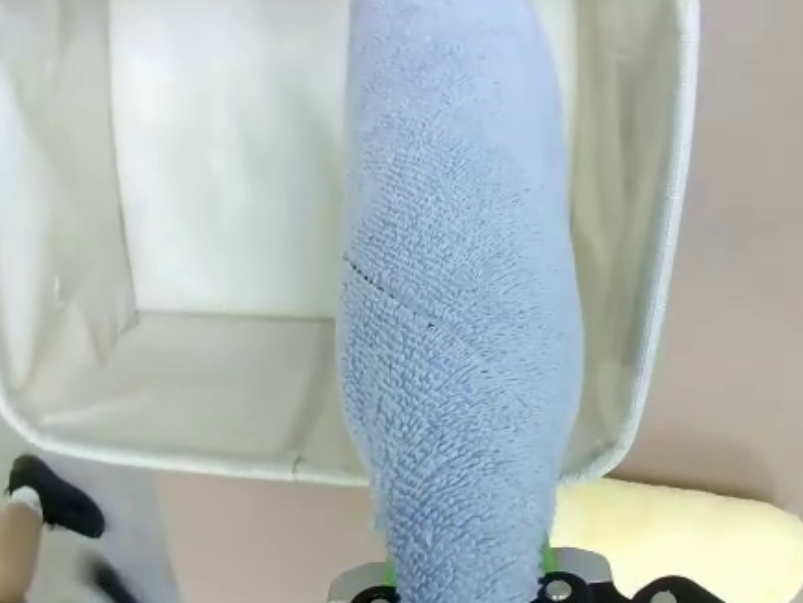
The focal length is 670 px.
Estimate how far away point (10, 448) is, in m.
1.600
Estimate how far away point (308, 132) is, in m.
0.350
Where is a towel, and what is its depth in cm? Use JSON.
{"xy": [458, 325], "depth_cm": 13.2}
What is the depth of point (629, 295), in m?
0.263
